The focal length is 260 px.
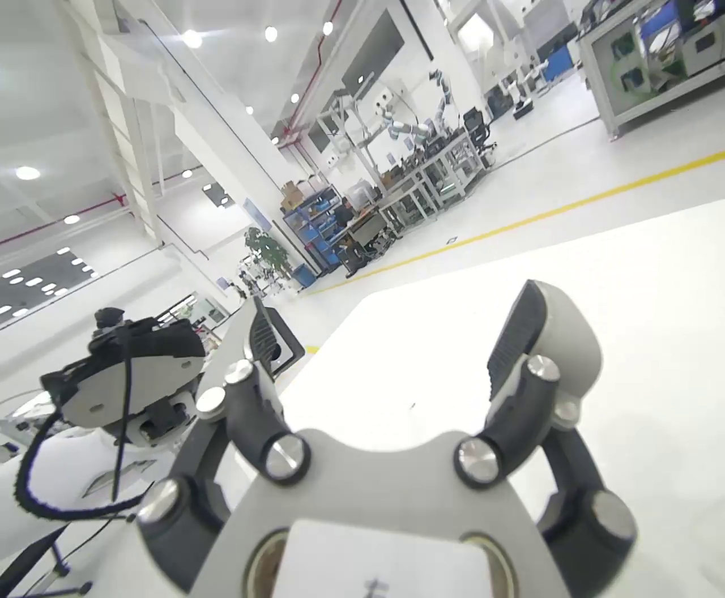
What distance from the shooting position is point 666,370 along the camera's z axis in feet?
0.78

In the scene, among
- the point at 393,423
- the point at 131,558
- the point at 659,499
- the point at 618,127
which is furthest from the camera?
the point at 618,127

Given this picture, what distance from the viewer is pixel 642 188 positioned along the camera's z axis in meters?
1.57

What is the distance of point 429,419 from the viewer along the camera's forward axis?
1.152 feet

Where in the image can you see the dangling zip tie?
(125, 408)

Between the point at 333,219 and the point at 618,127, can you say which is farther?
the point at 333,219

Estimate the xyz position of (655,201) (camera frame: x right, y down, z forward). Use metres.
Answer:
(1.507, -0.436, 1.403)

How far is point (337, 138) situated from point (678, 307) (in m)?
5.03

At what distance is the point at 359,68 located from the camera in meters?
6.27

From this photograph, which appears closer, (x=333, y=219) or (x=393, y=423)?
(x=393, y=423)

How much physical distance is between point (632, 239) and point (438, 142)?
413.4 centimetres

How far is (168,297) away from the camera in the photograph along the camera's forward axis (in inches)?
254.85

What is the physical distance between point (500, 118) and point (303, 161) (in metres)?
5.60

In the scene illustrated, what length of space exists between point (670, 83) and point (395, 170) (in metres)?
3.36

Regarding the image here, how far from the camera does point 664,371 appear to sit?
0.785 feet

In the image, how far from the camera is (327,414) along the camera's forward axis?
0.50 meters

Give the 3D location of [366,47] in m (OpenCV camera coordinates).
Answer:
(-0.415, -5.523, 6.016)

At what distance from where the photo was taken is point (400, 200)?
4555 millimetres
